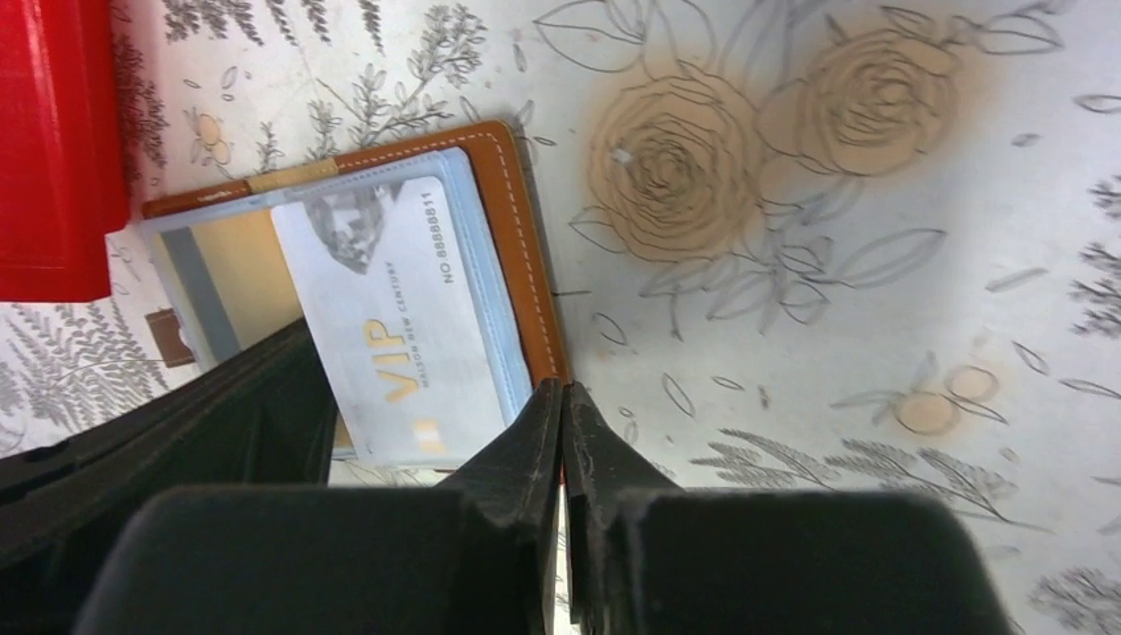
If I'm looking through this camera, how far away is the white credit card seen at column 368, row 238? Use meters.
0.149 m
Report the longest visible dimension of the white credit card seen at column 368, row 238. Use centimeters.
8.2 cm
